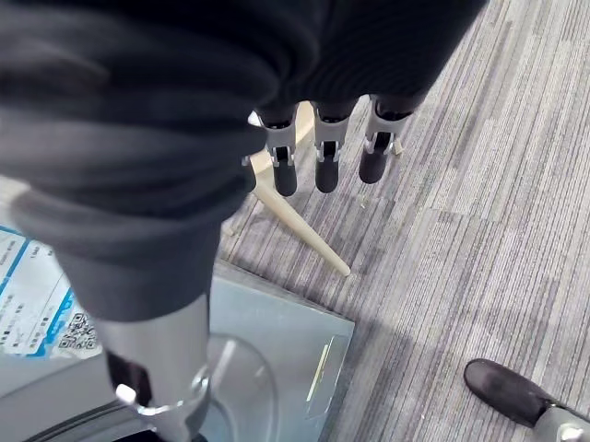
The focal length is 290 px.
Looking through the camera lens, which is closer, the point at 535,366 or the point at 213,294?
the point at 213,294

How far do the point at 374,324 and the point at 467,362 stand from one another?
171 mm

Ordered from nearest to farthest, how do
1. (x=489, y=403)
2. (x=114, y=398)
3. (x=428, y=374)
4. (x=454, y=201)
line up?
(x=114, y=398), (x=489, y=403), (x=428, y=374), (x=454, y=201)

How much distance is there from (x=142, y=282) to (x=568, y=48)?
1.062 m

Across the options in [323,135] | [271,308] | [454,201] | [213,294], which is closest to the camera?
[323,135]

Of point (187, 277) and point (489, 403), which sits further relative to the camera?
point (489, 403)

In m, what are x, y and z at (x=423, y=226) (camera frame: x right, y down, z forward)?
(0.318, -0.018, 0.651)

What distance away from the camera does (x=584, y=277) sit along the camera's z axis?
521 millimetres

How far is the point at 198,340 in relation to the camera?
7.9 cm

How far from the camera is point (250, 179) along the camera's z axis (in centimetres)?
6.8

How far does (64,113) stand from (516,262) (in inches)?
28.38

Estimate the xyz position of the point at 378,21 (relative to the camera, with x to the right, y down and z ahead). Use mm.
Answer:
(20, -45, 61)

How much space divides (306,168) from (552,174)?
21.58 inches

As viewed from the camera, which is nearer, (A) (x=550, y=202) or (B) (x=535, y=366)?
(B) (x=535, y=366)

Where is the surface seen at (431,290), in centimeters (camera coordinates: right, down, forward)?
(30.9, 11.4, 59.9)

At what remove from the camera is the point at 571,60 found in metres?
0.672

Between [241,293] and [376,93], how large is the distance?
267 millimetres

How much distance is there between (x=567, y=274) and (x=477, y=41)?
2.136 ft

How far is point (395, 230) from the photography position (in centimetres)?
66.9

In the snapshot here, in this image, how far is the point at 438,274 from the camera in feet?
1.985

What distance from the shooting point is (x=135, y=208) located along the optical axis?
0.172 feet

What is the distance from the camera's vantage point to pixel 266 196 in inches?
16.49

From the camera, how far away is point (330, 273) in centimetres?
68.6
